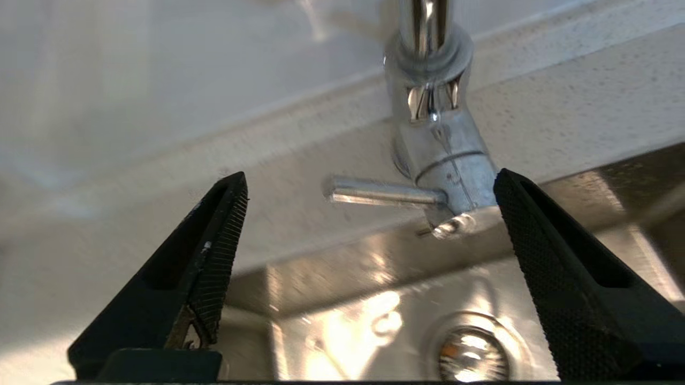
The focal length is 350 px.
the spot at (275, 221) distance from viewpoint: 0.282 m
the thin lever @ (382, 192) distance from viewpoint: 0.162 m
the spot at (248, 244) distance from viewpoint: 0.278 m
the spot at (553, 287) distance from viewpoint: 0.087 m
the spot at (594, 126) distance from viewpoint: 0.260 m
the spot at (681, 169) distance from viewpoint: 0.286 m
